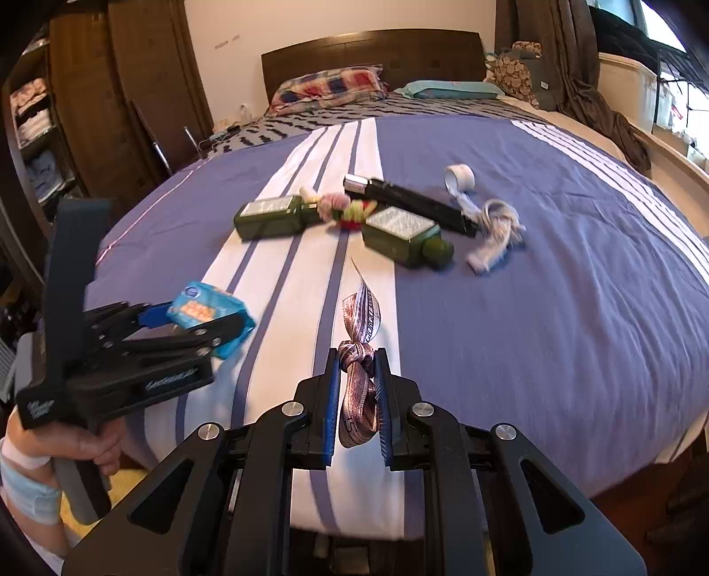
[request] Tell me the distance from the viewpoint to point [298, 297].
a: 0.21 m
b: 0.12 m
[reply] a
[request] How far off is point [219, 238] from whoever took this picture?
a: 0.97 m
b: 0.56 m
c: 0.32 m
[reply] c
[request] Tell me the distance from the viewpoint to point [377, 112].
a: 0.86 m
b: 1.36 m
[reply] a
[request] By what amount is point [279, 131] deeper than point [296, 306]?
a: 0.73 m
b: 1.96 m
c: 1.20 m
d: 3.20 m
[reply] a
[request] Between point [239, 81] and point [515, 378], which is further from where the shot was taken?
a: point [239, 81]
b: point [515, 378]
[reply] a
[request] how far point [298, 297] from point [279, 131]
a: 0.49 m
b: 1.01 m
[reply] b
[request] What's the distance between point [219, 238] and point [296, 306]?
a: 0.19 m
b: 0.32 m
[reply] a
